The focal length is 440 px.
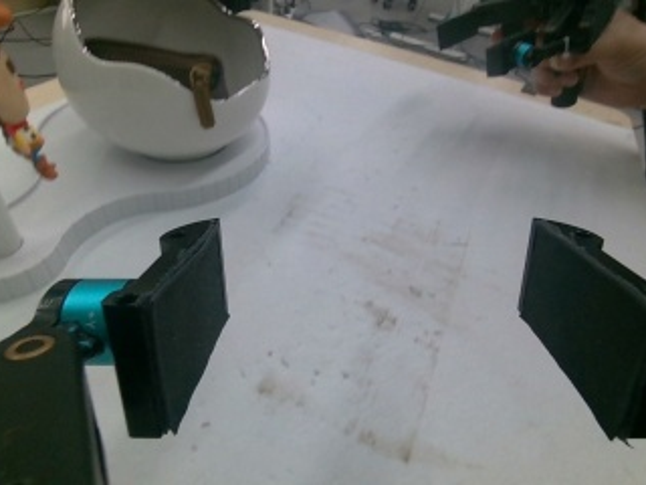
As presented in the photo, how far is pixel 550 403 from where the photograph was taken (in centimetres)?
21.8

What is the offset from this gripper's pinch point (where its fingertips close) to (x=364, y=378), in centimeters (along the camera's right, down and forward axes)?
(0.8, 6.0, 10.3)

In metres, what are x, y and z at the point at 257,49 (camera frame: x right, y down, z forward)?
(-0.048, -0.142, 0.322)

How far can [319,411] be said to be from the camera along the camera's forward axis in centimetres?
20.1

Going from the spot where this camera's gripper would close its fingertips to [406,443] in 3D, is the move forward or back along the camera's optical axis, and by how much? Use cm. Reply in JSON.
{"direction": "forward", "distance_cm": 8.1}

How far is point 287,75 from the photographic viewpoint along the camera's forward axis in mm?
493

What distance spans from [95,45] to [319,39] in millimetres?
408

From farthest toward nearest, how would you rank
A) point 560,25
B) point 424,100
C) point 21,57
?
point 21,57 > point 424,100 > point 560,25

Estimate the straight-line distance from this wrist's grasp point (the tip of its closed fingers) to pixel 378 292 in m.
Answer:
0.150

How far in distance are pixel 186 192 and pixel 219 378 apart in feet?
0.446

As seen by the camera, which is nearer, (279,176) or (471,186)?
(279,176)

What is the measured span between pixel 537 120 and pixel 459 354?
0.366 metres

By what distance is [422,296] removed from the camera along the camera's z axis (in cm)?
26.3

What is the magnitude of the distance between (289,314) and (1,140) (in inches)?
10.41

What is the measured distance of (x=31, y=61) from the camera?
1814 millimetres

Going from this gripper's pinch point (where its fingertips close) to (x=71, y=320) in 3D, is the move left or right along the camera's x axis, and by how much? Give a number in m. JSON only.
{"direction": "left", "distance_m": 0.056}

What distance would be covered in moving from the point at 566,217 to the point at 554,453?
0.685 feet

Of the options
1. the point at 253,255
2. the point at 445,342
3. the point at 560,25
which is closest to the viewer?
the point at 445,342

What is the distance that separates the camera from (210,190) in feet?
0.993

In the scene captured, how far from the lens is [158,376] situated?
73 mm

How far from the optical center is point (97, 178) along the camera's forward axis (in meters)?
0.288

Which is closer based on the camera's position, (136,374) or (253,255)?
(136,374)

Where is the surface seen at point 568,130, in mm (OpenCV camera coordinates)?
(273, -125, 477)

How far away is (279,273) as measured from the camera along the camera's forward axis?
0.263 meters

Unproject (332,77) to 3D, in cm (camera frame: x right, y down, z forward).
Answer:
(1.1, -19.0, 50.5)

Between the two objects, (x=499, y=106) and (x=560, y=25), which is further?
(x=499, y=106)

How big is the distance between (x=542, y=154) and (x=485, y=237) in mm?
170
